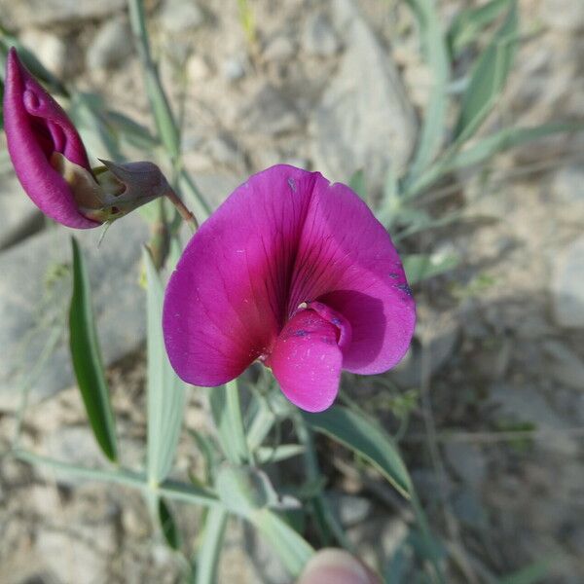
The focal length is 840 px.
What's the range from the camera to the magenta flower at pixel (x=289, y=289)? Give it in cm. 9.8
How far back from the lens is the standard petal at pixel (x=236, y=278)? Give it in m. 0.092
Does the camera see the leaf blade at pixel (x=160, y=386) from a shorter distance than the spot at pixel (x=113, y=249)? Yes.
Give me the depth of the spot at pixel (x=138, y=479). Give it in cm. 12.1
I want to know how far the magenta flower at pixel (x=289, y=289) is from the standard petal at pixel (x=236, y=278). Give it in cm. 0.8
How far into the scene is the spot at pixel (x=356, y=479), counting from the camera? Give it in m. 0.156
